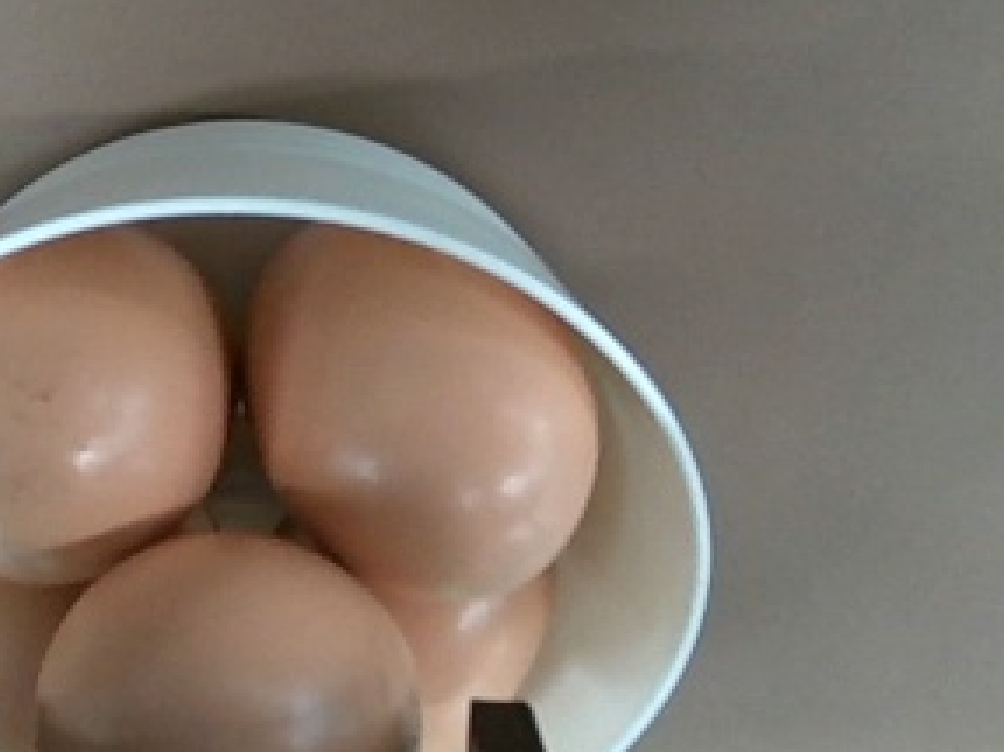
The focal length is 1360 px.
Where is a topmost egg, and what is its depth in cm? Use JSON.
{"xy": [229, 711], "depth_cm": 14.1}
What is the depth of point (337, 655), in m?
0.15
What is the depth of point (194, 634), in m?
0.14
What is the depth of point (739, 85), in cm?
19.1
